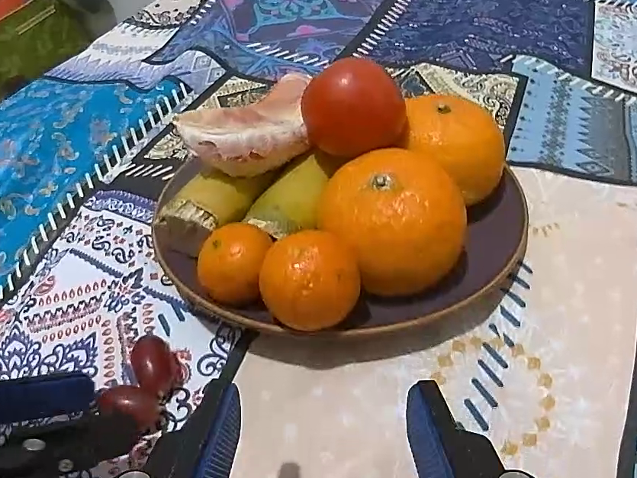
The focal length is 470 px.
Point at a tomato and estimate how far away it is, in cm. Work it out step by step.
Position in the image: (352, 106)
Edges: (304, 121), (400, 91)
Span in pixels = sqrt((400 - 304)^2 + (121 - 91)^2) = 101 px
True span ≈ 4.5 cm
Distance from the camera = focal length * true span / span in pixels = 470 * 4.5 / 101 = 20.9 cm
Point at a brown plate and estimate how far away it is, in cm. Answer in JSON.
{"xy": [496, 237], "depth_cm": 21.3}
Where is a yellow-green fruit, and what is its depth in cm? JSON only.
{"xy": [288, 202], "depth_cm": 20.7}
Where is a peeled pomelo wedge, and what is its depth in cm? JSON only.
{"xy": [250, 140], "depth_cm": 20.2}
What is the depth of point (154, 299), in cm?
22.9
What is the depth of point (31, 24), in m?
1.125
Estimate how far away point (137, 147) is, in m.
0.322
